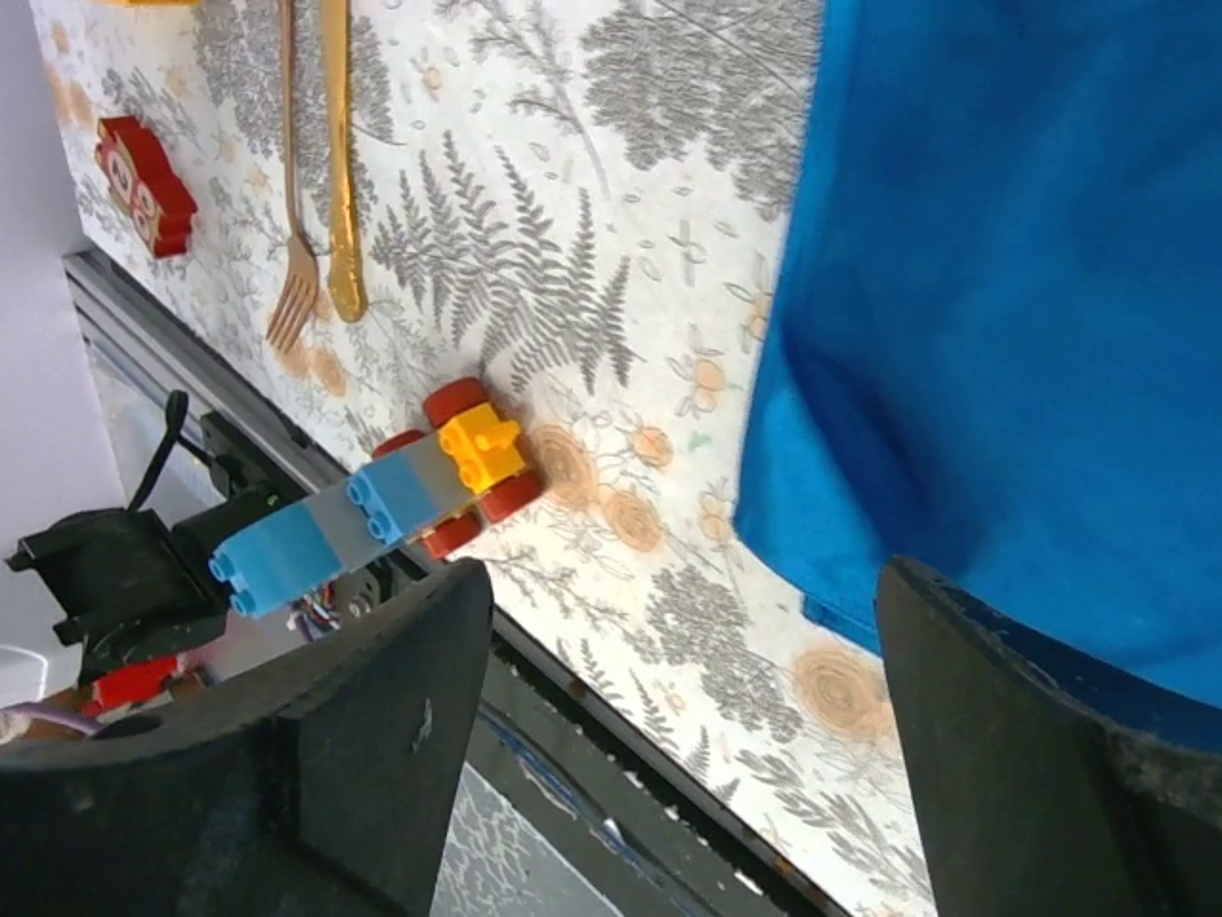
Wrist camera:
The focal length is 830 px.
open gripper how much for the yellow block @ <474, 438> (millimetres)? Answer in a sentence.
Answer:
The span of the yellow block @ <474, 438> from edge to edge is 30 mm.
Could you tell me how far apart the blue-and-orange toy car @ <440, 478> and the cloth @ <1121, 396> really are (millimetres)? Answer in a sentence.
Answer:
As the crow flies, the blue-and-orange toy car @ <440, 478> to the cloth @ <1121, 396> is 254 mm.
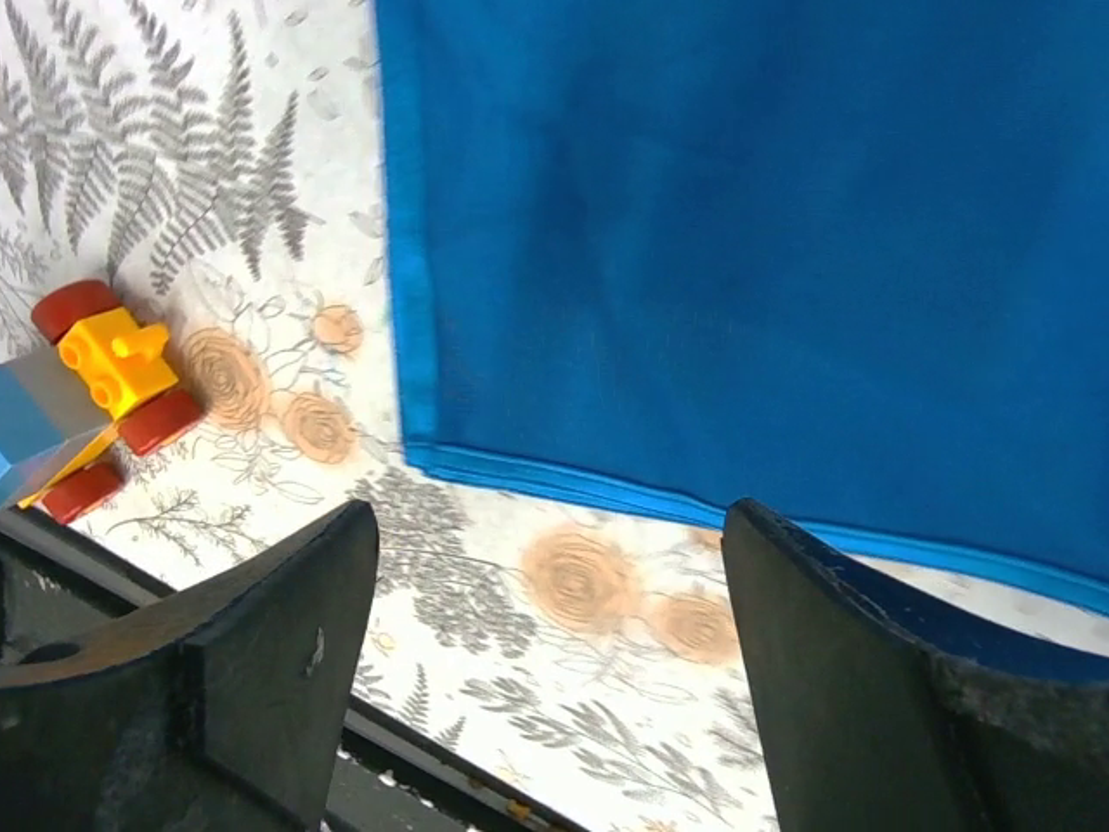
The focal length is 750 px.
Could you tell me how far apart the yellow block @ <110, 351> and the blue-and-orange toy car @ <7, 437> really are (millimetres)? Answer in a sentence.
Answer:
As the crow flies, the yellow block @ <110, 351> to the blue-and-orange toy car @ <7, 437> is 41 mm.
